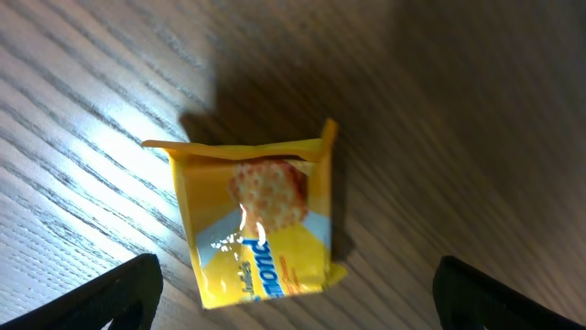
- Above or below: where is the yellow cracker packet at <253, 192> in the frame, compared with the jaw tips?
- The yellow cracker packet at <253, 192> appears above the jaw tips in the frame.
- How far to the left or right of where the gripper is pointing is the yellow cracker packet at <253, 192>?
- The side-to-side move that centers the gripper on the yellow cracker packet at <253, 192> is 1.2 cm left.
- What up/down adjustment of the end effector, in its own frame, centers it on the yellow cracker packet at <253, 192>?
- The TCP, moving up or down in gripper coordinates to center on the yellow cracker packet at <253, 192>, needs to go 2.3 cm up.
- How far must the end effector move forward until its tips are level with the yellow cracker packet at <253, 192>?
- In the gripper's forward direction, the gap from the tips to the yellow cracker packet at <253, 192> measures 1.1 cm.
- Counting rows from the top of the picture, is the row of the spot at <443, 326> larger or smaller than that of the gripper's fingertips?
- The row number is larger for the spot at <443, 326>.
